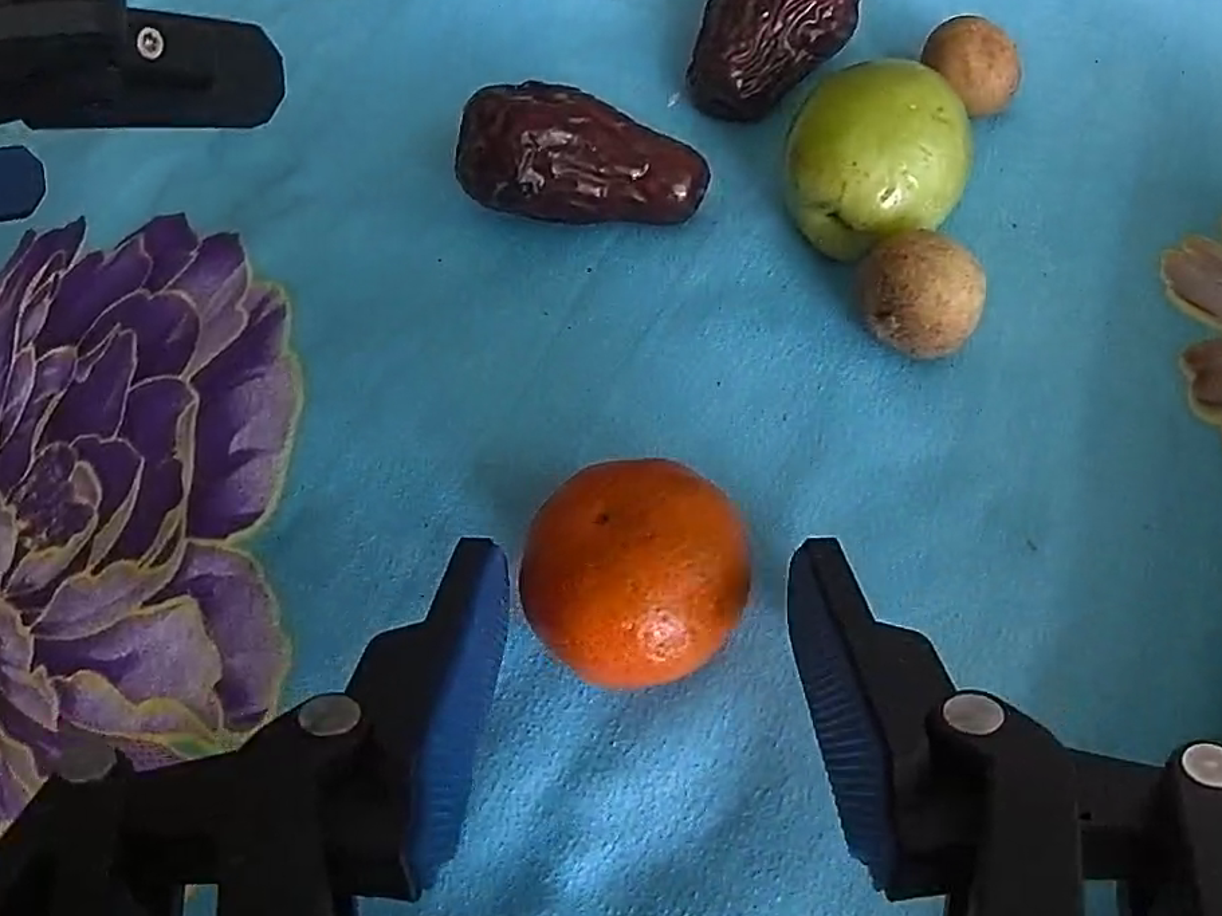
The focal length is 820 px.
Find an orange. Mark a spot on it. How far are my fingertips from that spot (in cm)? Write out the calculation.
Where the fingertips would meet: pixel (646, 576), depth ≈ 12.9 cm
Orange: pixel (632, 580), depth ≈ 11.1 cm
Ahead = object depth - fingertip depth = 11.1 - 12.9 = -1.8 cm
Right of the fingertips ≈ -0.2 cm
Down from the fingertips ≈ -0.5 cm
Straight-line distance = √(ahead² + right² + down²) = √((-1.8)² + (-0.2)² + (-0.5)²) = 1.9 cm
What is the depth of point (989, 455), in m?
0.140
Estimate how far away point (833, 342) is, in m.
0.158
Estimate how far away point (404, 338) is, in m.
0.171
